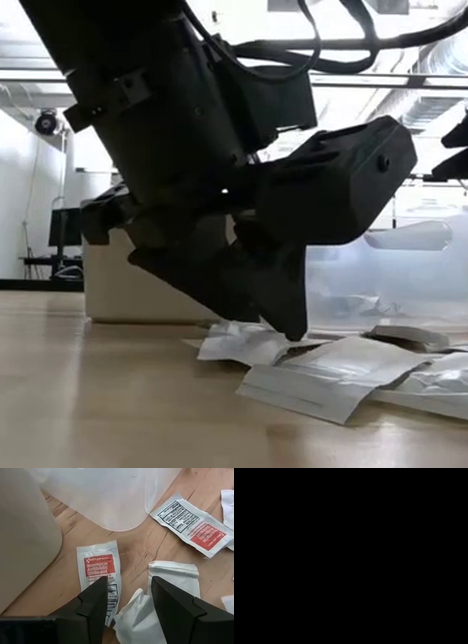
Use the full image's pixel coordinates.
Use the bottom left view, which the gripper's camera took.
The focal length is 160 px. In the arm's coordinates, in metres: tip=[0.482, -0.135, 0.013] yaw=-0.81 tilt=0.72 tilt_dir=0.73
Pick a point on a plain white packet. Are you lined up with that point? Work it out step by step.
Plain white packet: pixel (173, 573)
Where the gripper would land if lowered vertically: (130, 584)
Offset right in the picture ≈ 0.031 m
Offset up in the picture ≈ 0.008 m
Picture right, in the arm's axes = (cos(yaw), sin(yaw)) = (cos(-0.81), sin(-0.81)) = (0.689, -0.724)
Picture up, in the arm's axes = (-sin(yaw), cos(yaw)) = (0.724, 0.689)
Move = offset right × picture right + offset up × picture up = 0.031 × (0.689, -0.724) + 0.008 × (0.724, 0.689) = (0.027, -0.017) m
Target = tip + move = (0.482, -0.135) + (0.027, -0.017) = (0.509, -0.152) m
Length of the move = √(0.027² + (-0.017)²) = 0.032 m
Lined up (within 0.02 m)? 0.032 ≥ 0.02, so no
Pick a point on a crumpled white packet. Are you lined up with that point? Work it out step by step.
Crumpled white packet: pixel (135, 615)
Where the gripper would land if lowered vertically: (130, 584)
Offset right in the picture ≈ 0.003 m
Offset up in the picture ≈ -0.020 m
Picture right, in the arm's axes = (cos(yaw), sin(yaw)) = (cos(-0.81), sin(-0.81)) = (0.689, -0.724)
Picture up, in the arm's axes = (-sin(yaw), cos(yaw)) = (0.724, 0.689)
Move = offset right × picture right + offset up × picture up = 0.003 × (0.689, -0.724) + (-0.020) × (0.724, 0.689) = (-0.012, -0.016) m
Target = tip + move = (0.482, -0.135) + (-0.012, -0.016) = (0.470, -0.151) m
Length of the move = √((-0.012)² + (-0.016)²) = 0.02000 m
Lined up (within 0.02 m)? 0.02000 ≥ 0.02, so no
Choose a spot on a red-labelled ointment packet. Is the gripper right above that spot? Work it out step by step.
Red-labelled ointment packet: pixel (99, 568)
Where the gripper would land if lowered vertically: (130, 584)
Offset right in the picture ≈ -0.022 m
Offset up in the picture ≈ 0.012 m
Picture right, in the arm's axes = (cos(yaw), sin(yaw)) = (cos(-0.81), sin(-0.81)) = (0.689, -0.724)
Picture up, in the arm's axes = (-sin(yaw), cos(yaw)) = (0.724, 0.689)
Move = offset right × picture right + offset up × picture up = -0.022 × (0.689, -0.724) + 0.012 × (0.724, 0.689) = (-0.006, 0.024) m
Target = tip + move = (0.482, -0.135) + (-0.006, 0.024) = (0.476, -0.111) m
Length of the move = √((-0.006)² + 0.024²) = 0.025 m
Lined up (within 0.02 m)? 0.025 ≥ 0.02, so no
